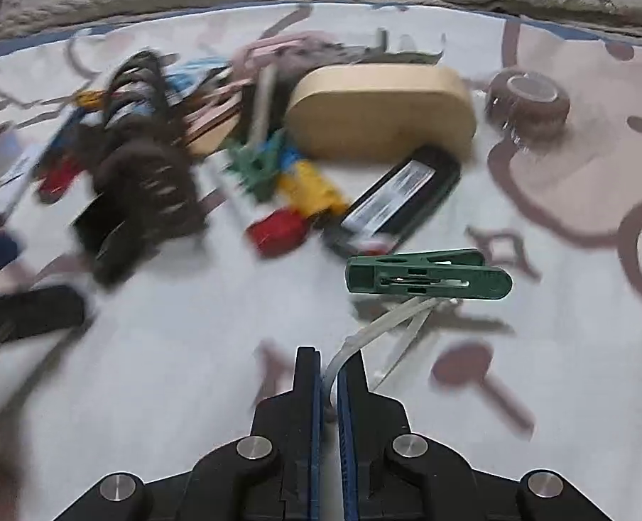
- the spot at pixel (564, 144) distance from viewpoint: 21 cm
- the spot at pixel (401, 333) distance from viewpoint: 14 cm
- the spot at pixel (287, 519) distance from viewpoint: 7 cm
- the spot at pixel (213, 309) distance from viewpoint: 15 cm
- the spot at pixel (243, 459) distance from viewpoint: 8 cm
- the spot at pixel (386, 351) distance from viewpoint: 13 cm
